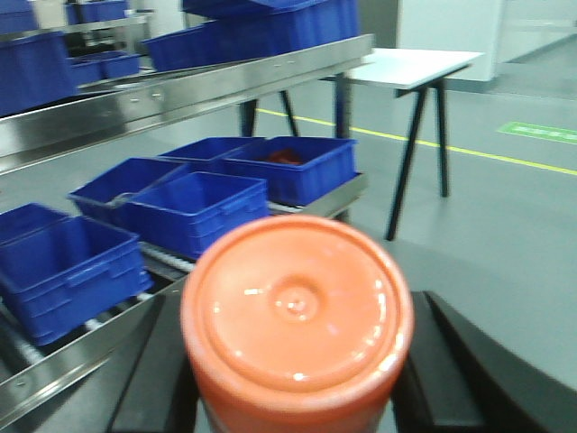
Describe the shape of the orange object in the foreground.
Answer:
It has a rounded, dome-like shape.
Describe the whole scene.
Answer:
The view looks across a smooth, pale grey-green floor in an indoor work area, with metal shelves holding open blue bins on the left. A table with a white top and dark legs stands further back, near a yellow line on the floor. A rounded orange object, out of focus, fills the lower middle of the view between dark gripper parts.
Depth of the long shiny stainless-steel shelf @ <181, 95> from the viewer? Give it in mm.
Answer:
Approx. 1002 millimeters
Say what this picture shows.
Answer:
A blurry orange object at the front of a gripper camera's view, with blue bins on metal shelving and a white-topped table behind it.
